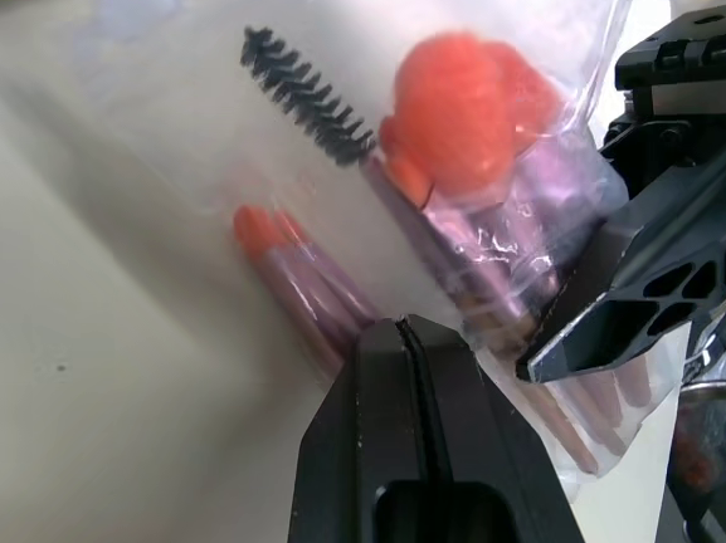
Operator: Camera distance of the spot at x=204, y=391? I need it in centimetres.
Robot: ~8.5 cm
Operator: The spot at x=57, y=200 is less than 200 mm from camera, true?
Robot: yes
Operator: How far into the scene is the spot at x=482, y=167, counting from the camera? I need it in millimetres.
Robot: ~88 mm
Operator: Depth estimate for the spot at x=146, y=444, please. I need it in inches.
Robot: ~3.0 in
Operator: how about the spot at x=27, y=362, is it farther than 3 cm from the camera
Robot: yes
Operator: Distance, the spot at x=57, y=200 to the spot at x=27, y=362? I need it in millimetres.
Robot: ~27 mm
